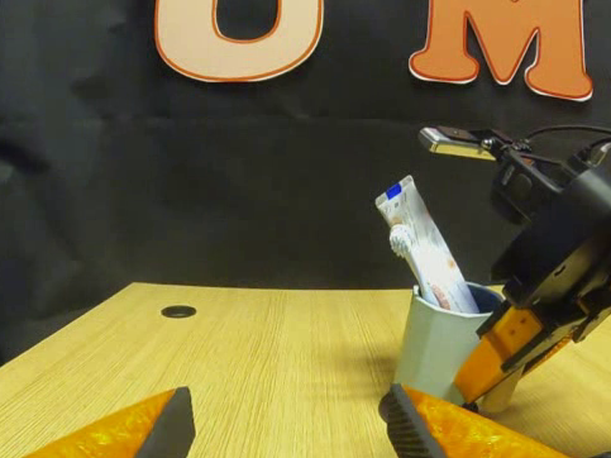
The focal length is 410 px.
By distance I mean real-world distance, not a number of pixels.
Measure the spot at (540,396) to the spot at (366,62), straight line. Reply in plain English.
The straight-line distance between the spot at (540,396) and the spot at (366,62) is 58.6 centimeters.

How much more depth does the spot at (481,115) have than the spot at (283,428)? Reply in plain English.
Along the optical axis, the spot at (481,115) is offset behind the spot at (283,428) by 28.4 centimeters.

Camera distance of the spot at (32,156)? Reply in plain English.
The depth of the spot at (32,156) is 50.7 centimeters.

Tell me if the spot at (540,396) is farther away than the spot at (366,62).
No.

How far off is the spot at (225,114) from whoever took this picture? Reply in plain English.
The spot at (225,114) has a depth from the camera of 62.1 centimeters.

